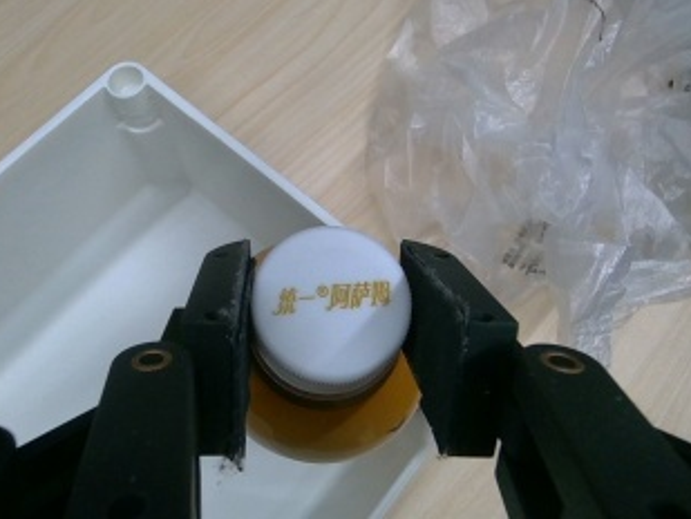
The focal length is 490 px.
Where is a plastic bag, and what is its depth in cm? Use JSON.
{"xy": [562, 155], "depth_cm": 20.6}
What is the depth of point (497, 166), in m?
0.222
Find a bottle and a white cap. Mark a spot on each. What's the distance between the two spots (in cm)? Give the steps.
Bottle: pixel (334, 390), depth ≈ 8.4 cm
White cap: pixel (332, 300), depth ≈ 8.7 cm
Difference in the image plane ≈ 1.5 cm
Depth difference = 8.7 - 8.4 = 0.3 cm
Distance = sqrt(difference in the image plane^2 + depth difference^2) = sqrt(1.5^2 + 0.3^2) = 1.5 cm
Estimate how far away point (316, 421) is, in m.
0.092
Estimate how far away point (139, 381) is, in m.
0.065
